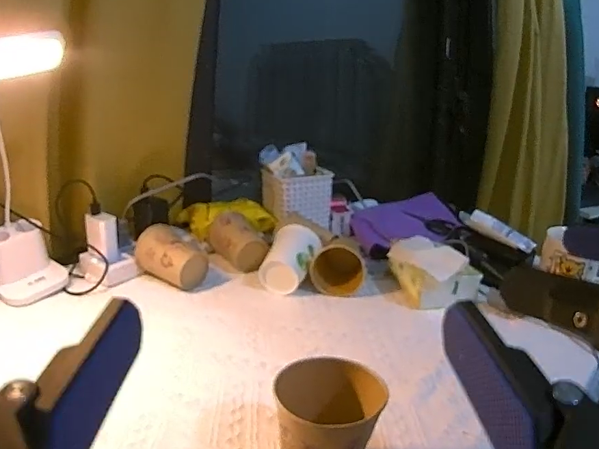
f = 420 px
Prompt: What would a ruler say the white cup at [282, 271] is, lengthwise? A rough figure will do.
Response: 4 inches.

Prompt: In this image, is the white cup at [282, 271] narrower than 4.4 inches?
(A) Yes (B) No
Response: (A)

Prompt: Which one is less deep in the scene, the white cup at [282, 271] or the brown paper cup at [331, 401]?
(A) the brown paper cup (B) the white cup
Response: (A)

